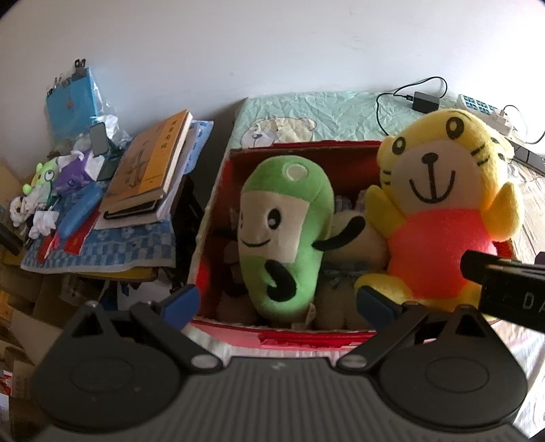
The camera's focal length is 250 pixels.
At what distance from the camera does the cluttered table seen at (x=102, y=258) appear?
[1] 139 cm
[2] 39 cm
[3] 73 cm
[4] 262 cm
2
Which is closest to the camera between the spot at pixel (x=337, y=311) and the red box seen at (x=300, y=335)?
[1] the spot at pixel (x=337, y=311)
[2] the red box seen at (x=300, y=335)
2
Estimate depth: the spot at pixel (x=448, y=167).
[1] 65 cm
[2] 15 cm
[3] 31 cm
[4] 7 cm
2
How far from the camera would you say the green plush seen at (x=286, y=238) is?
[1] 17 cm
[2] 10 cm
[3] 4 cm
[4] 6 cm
1
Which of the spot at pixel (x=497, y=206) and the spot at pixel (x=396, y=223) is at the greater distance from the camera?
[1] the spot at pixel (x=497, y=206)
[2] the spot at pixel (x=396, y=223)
2
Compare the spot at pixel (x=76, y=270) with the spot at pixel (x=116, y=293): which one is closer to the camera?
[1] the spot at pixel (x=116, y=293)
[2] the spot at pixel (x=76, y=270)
2
